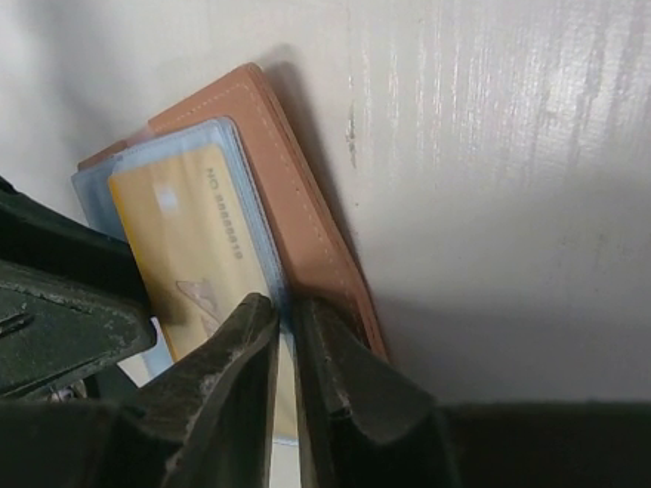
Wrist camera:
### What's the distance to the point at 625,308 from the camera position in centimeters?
9.1

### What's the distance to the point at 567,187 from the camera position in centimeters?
9.0

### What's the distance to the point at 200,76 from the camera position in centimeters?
15.3

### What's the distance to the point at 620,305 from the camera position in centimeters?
9.1

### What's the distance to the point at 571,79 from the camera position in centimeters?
8.3

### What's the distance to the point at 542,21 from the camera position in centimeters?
8.3

